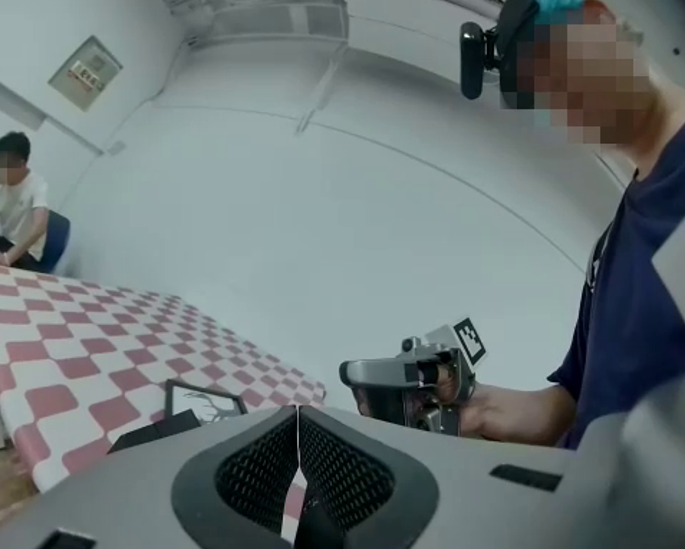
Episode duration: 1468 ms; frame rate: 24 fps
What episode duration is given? 1468 ms
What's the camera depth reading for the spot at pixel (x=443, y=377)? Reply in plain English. The spot at pixel (x=443, y=377) appears at a camera distance of 224 mm.
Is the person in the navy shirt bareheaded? No
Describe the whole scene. A person in a navy shirt with a device strapped to their head holds a dark gripper-like tool beside a table covered with a checked cloth. Another person in a white shirt sits on a blue chair at the far left, and the walls are plain and white. The grey body and dark textured fingers of the camera's own gripper fill the bottom of the view.
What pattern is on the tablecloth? Red and white checks
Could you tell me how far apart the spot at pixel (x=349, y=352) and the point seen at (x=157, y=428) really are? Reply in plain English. A straight line from the spot at pixel (x=349, y=352) to the point seen at (x=157, y=428) would be 925 mm long.
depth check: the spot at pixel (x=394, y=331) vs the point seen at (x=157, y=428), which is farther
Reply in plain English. Between the spot at pixel (x=394, y=331) and the point seen at (x=157, y=428), the one lying at greater depth is the spot at pixel (x=394, y=331).
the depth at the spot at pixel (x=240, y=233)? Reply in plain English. The spot at pixel (x=240, y=233) appears at a camera distance of 1116 mm.
